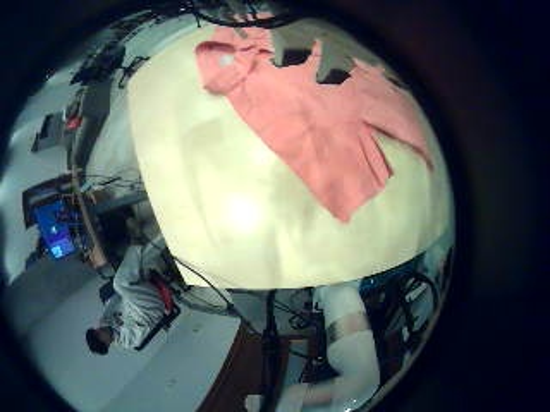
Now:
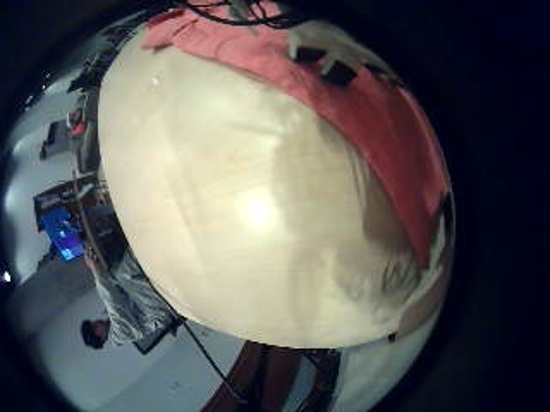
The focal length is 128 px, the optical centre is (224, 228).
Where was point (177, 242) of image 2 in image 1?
[220, 219]
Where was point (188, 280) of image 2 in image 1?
[220, 245]
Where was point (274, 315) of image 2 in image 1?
[274, 257]
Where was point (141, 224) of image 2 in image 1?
[187, 210]
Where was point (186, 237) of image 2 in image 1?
[227, 215]
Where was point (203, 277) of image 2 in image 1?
[233, 239]
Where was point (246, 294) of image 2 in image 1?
[259, 245]
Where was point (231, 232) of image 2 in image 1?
[255, 211]
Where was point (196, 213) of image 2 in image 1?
[237, 202]
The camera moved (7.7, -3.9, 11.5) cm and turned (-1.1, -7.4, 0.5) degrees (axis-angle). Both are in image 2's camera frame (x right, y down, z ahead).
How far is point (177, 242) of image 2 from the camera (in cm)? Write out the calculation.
In image 1: (220, 219)
Lens distortion: small
Corrected for the turn = (220, 219) rotated by (1.1, 7.4, -0.5) degrees = (236, 216)
Parallax in x = 236 - 177 = 59 px
Pixels from centre = 236 - 224 = 12 px
Depth = (focal length * move right - pixels from centre * move ahead) / parallax = (128 * 7.7 - 12 * 11.5) / 59 = (985.6 - 138) / 59 = 847.6 / 59 = 14.4 cm
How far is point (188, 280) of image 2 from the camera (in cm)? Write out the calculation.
In image 1: (220, 245)
Lens distortion: small
Corrected for the turn = (220, 245) rotated by (1.1, 7.4, -0.5) degrees = (237, 243)
Parallax in x = 237 - 188 = 49 px
Pixels from centre = 237 - 224 = 13 px
Depth = (focal length * move right - pixels from centre * move ahead) / parallax = (128 * 7.7 - 13 * 11.5) / 49 = (985.6 - 149.5) / 49 = 836.1 / 49 = 17.1 cm
